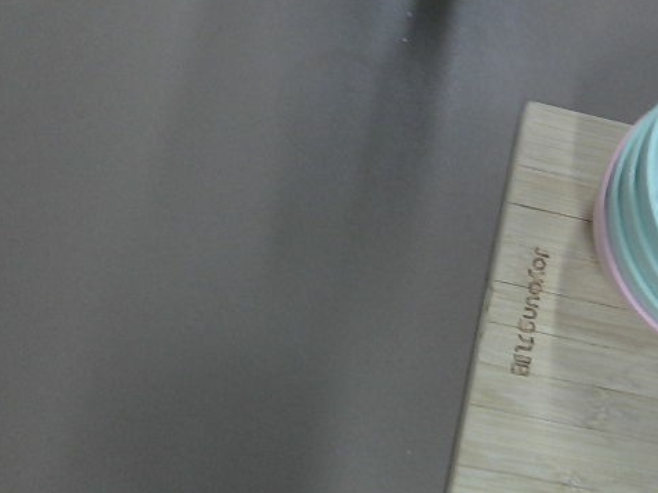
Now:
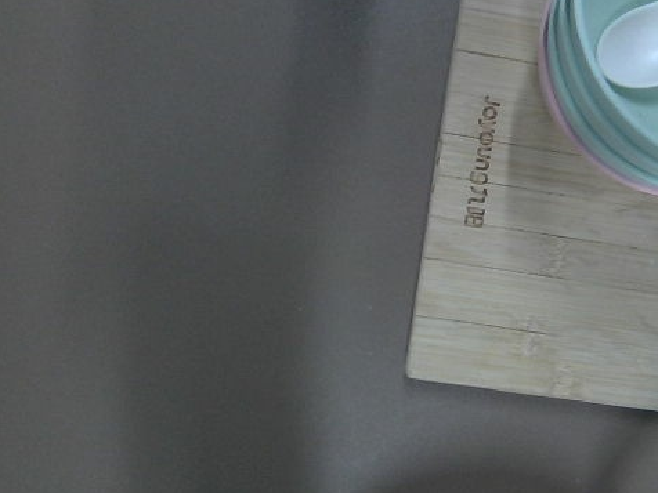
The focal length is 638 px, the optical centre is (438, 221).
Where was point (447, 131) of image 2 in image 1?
[497, 279]
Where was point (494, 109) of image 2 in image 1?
[543, 261]
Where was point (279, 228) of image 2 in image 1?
[326, 364]
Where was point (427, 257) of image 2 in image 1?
[472, 404]
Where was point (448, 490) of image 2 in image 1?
out of view
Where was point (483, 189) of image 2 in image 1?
[530, 338]
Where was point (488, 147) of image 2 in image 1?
[537, 296]
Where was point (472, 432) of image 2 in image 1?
out of view
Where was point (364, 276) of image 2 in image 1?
[406, 419]
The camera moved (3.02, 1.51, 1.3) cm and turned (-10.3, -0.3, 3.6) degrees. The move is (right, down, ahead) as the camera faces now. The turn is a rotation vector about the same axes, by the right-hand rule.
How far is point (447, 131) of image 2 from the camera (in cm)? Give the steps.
Same point in image 1: (497, 279)
Lens distortion: small
With the camera's turn undone = (497, 279) rotated by (10.3, 0.3, -3.6) degrees = (500, 160)
Shift in x = 500 − 447 = 53 px
Pixels from centre = 500 − 438 = 62 px
Depth = (focal length × move right − pixels from centre × move ahead) / shift = (638 × 3.02 − 62 × 1.3) / 53 = (1926.76 − 80.6) / 53 = 1846.16 / 53 = 34.8 cm
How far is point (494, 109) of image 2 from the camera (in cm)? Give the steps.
Same point in image 1: (543, 261)
Lens distortion: small
With the camera's turn undone = (543, 261) rotated by (10.3, 0.3, -3.6) degrees = (546, 139)
Shift in x = 546 − 494 = 52 px
Pixels from centre = 546 − 438 = 108 px
Depth = (focal length × move right − pixels from centre × move ahead) / shift = (638 × 3.02 − 108 × 1.3) / 52 = (1926.76 − 140.4) / 52 = 1786.36 / 52 = 34.4 cm
